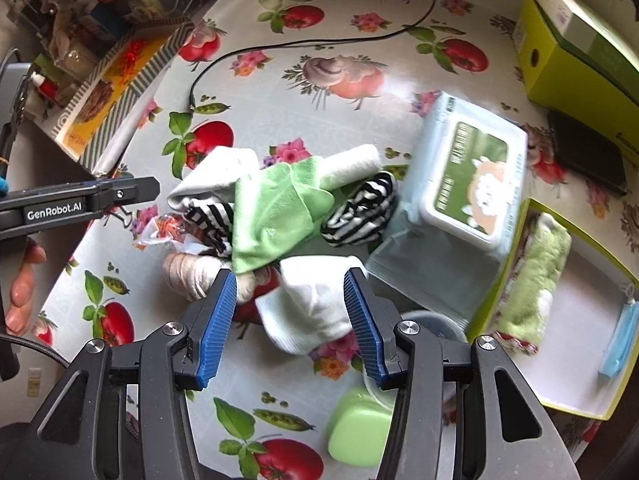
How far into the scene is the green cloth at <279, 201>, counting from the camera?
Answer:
Roughly 0.20 metres.
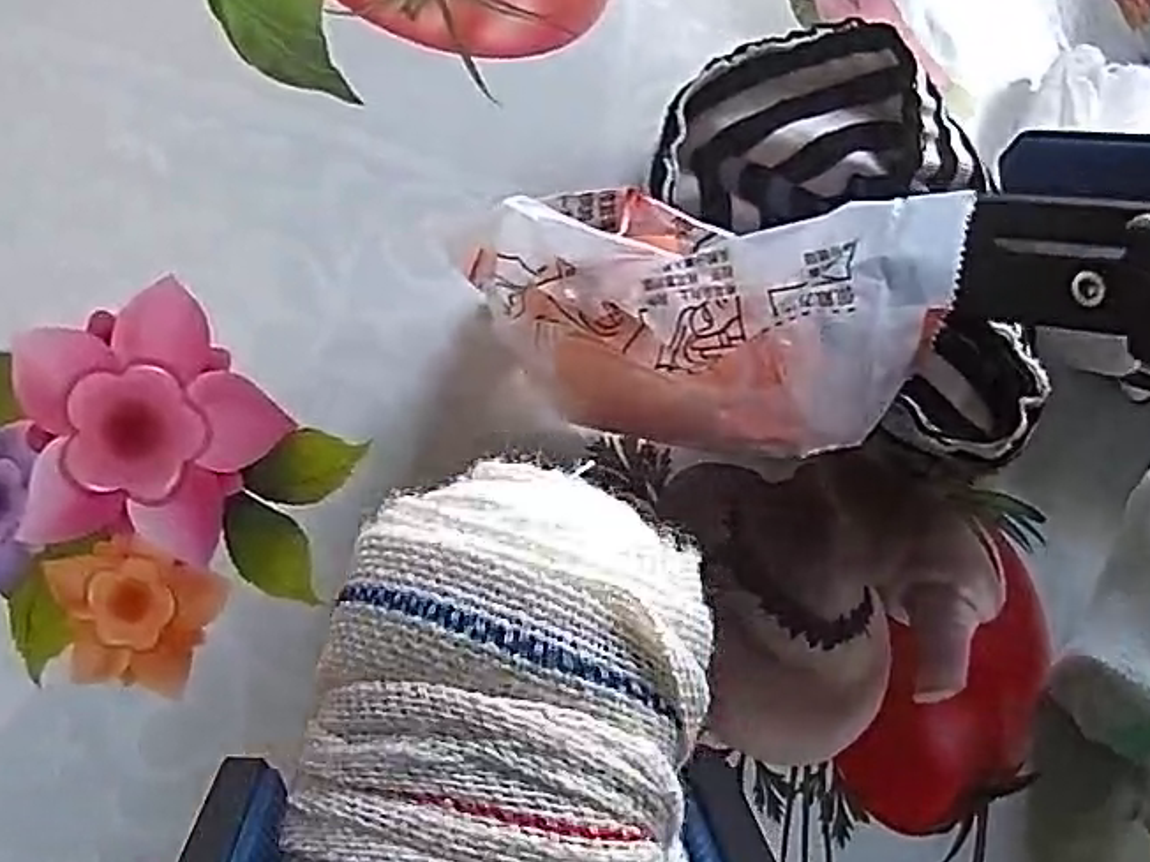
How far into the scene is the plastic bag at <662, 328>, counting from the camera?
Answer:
Roughly 0.14 metres.
